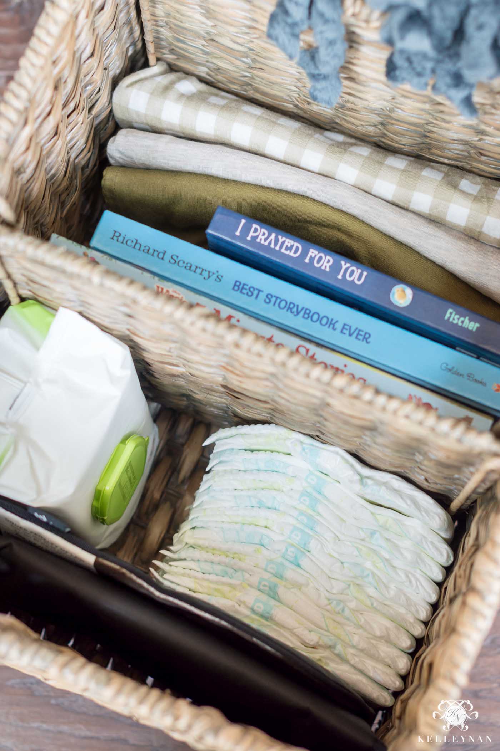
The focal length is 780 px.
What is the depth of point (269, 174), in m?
0.52
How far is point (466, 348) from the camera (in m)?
0.49
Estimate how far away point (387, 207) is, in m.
0.51
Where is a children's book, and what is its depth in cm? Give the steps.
Position in the image: (291, 342)
Edges: (53, 237), (489, 427)
Size in the image = sqrt((489 - 53)^2 + (427 - 237)^2) = 476 px
Physical size ≈ 29.4 cm
Distance = focal length * physical size / size in the image = 780 * 29.4 / 476 = 48.2 cm
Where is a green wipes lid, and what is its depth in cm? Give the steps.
Position in the image: (119, 479)
Edges: (101, 522), (139, 435)
Size in the image = sqrt((139 - 101)^2 + (522 - 435)^2) = 95 px
Physical size ≈ 6.2 cm
Distance = focal length * physical size / size in the image = 780 * 6.2 / 95 = 50.9 cm
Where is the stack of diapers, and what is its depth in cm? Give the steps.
Position in the image: (315, 553)
Edges: (202, 481), (423, 626)
Size in the image = sqrt((423 - 202)^2 + (626 - 481)^2) = 264 px
Physical size ≈ 16.4 cm
Distance = focal length * physical size / size in the image = 780 * 16.4 / 264 = 48.5 cm
